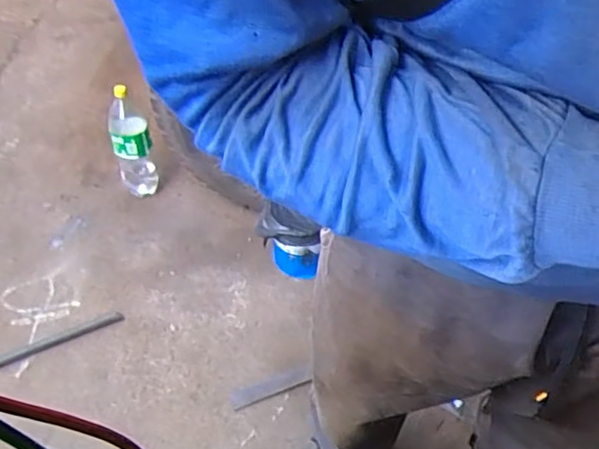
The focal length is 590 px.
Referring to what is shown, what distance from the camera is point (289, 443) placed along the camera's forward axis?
125.7 centimetres

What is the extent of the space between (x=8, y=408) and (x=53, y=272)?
1.117m

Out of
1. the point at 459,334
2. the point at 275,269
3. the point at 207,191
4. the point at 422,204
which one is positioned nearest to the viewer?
the point at 422,204

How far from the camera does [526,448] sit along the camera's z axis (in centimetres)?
78.0

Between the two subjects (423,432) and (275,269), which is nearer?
(423,432)

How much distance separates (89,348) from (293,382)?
48.6 cm

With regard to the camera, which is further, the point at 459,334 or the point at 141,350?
the point at 141,350

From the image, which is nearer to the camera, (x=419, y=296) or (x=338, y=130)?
(x=338, y=130)

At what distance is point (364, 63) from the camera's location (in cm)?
30.0

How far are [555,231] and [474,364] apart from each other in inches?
14.21

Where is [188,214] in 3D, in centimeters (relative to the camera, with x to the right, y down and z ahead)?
(-33.4, -3.0, 178.4)

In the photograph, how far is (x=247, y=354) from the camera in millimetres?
1422

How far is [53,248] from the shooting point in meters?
1.615

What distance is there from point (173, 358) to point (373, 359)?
0.829 metres

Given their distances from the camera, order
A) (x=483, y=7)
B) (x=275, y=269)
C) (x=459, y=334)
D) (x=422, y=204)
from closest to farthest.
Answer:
(x=483, y=7), (x=422, y=204), (x=459, y=334), (x=275, y=269)

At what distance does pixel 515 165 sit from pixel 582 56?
0.050m

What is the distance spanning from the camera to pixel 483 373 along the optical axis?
57.6cm

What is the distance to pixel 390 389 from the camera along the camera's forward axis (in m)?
0.710

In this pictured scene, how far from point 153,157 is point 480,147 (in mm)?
1589

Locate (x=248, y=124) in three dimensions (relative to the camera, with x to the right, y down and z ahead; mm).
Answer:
(-26, -52, 304)

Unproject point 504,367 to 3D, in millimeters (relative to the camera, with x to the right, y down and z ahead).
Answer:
(191, 133, 553)

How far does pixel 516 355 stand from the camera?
1.714 feet

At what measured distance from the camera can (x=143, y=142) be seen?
1.716 m
